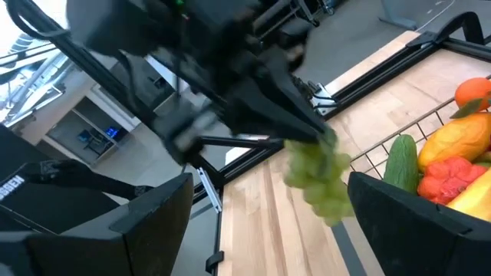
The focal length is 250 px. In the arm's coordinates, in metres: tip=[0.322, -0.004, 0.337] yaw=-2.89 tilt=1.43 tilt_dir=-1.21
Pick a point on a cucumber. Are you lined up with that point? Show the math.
Cucumber: pixel (401, 161)
Going straight down, the gripper lands: below the image
Offset right in the image ≈ 0.078 m
Offset up in the image ≈ 0.195 m
Image right, in the arm's axes = (cos(yaw), sin(yaw)) = (cos(-2.89), sin(-2.89)) = (-0.969, -0.249)
Image up, in the arm's axes = (-sin(yaw), cos(yaw)) = (0.249, -0.969)
Move = offset right × image right + offset up × image up = 0.078 × (-0.969, -0.249) + 0.195 × (0.249, -0.969) = (-0.027, -0.208) m
New position = tip + move = (0.322, -0.004) + (-0.027, -0.208) = (0.295, -0.212) m
Length of the move = √((-0.027)² + (-0.208)²) = 0.210 m
Lined up (within 0.02 m)? 0.210 ≥ 0.02, so no
